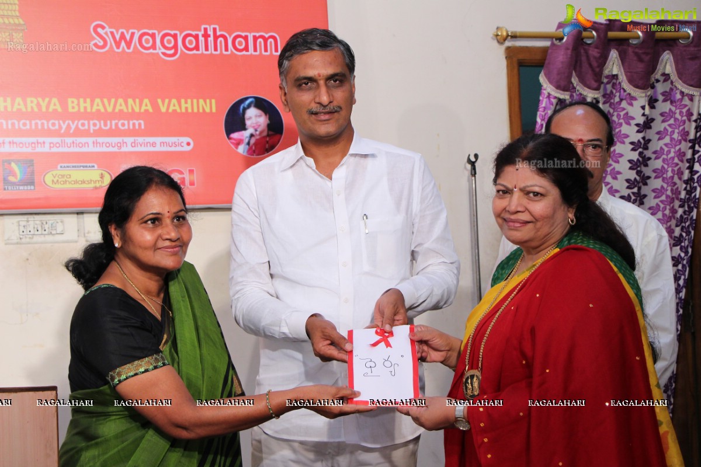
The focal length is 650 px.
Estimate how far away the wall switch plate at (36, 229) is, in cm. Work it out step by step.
Edge pixels: (3, 230), (78, 228)
Physical size ≈ 35.3 cm
Size in the image = √((78 - 3)² + (230 - 228)²) = 75 px
Distance = focal length × physical size / size in the image = 650 × 35.3 / 75 = 305.9 cm
